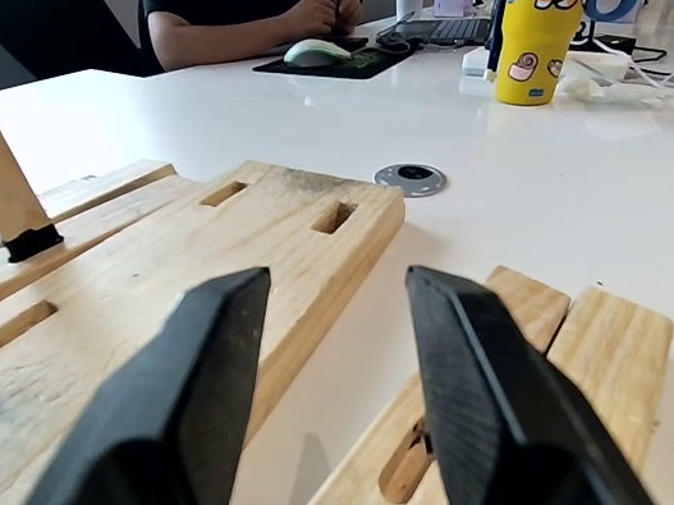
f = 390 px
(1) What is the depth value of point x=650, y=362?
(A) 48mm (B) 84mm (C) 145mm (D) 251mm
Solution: C
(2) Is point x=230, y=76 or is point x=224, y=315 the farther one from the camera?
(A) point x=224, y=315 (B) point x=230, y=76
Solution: B
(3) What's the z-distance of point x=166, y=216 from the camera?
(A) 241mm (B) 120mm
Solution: A
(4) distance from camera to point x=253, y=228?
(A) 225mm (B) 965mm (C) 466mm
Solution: A
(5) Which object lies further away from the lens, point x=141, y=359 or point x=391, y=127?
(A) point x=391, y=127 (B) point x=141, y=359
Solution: A
